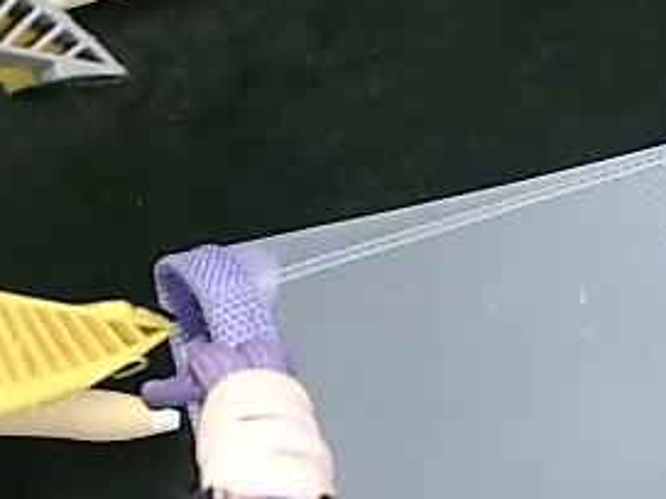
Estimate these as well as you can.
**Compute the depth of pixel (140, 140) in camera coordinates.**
250 mm

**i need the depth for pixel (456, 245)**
252 mm

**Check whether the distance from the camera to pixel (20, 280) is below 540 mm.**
yep

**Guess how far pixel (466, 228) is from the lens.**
256 mm

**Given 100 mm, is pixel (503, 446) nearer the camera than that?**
nope

